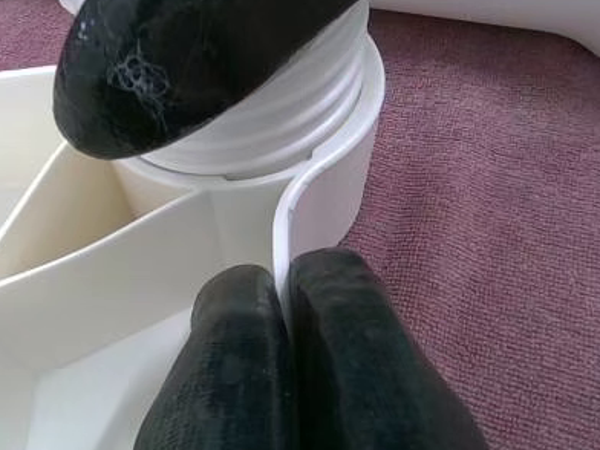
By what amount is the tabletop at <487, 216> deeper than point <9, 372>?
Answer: 2.1 cm.
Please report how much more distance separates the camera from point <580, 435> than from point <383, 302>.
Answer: 5.7 cm.
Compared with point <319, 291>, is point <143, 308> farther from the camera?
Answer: Yes.
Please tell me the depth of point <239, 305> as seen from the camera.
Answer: 7.5 cm.
